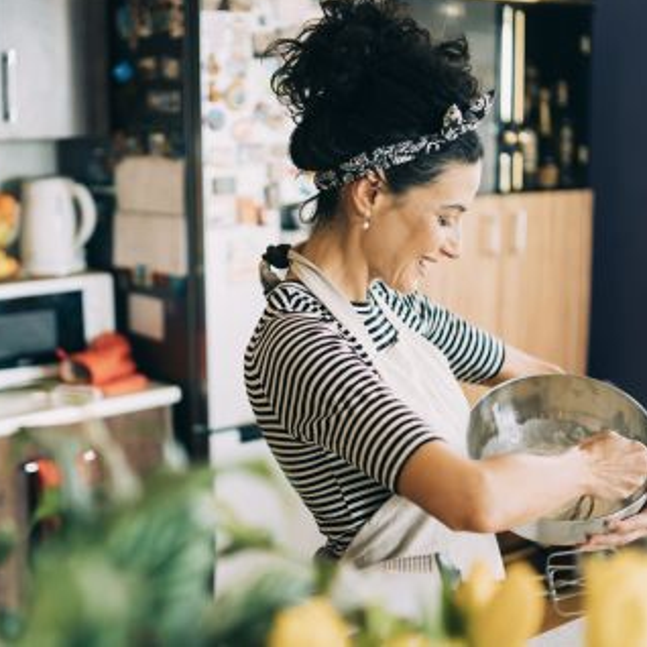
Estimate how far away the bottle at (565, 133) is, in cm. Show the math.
Edges: (563, 79), (568, 186)
Actual size ≈ 34.7 cm
Apparent size = √((568 − 563)² + (186 − 79)²) = 107 px
Focal length ≈ 1160 px
Distance from the camera = focal length × actual size / apparent size = 1160 × 34.7 / 107 = 376.2 cm
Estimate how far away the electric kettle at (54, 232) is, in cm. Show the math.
Edges: (58, 176), (58, 276)
Actual size ≈ 27.8 cm
Apparent size = 276 − 176 = 100 px
Distance from the camera = focal length × actual size / apparent size = 1160 × 27.8 / 100 = 322.5 cm
